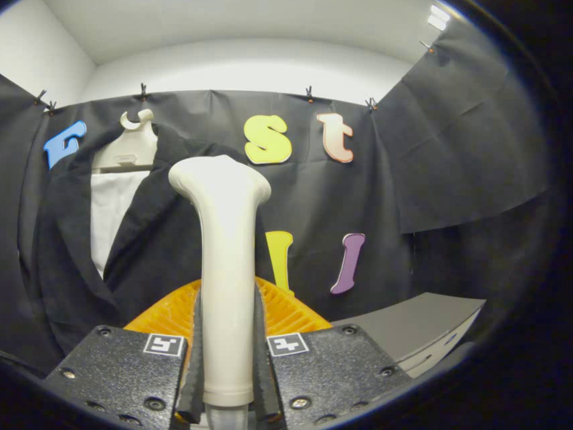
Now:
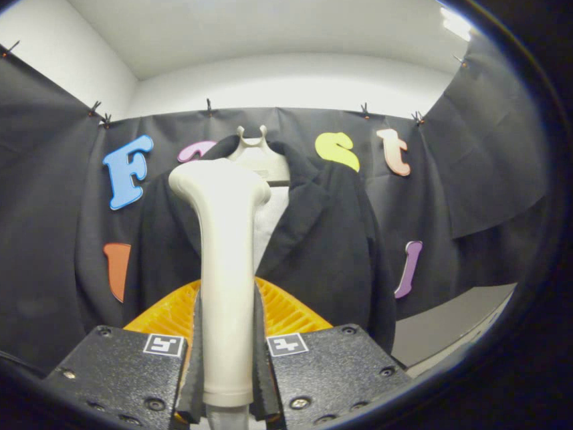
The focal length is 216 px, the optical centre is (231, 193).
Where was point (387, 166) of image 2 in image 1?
[325, 151]
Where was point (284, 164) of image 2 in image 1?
[155, 148]
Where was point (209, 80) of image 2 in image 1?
[161, 65]
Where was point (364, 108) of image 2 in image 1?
[309, 92]
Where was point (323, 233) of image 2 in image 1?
[165, 221]
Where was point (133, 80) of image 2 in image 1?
[90, 66]
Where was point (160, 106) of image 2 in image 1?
[109, 91]
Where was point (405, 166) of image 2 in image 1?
[347, 153]
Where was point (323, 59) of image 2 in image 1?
[279, 43]
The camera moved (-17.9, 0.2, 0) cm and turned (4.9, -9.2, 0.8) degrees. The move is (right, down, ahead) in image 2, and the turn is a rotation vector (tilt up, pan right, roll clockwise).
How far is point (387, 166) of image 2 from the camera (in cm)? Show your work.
Same point in image 1: (325, 151)
Lens distortion: too large to triangulate
Depth ≈ 77.9 cm
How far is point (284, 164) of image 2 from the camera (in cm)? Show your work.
Same point in image 1: (155, 148)
Lens distortion: too large to triangulate
Depth ≈ 37.4 cm
